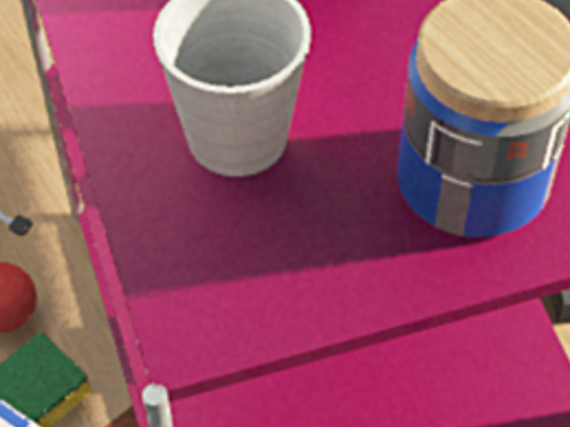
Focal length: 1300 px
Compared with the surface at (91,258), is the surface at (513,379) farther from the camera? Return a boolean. false
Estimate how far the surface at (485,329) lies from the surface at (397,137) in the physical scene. 21.0cm
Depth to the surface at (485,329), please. It's roughly 91.1cm from the lens.
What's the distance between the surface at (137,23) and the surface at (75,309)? Around 42.0cm, point to point.
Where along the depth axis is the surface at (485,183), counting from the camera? 67.3cm, roughly.
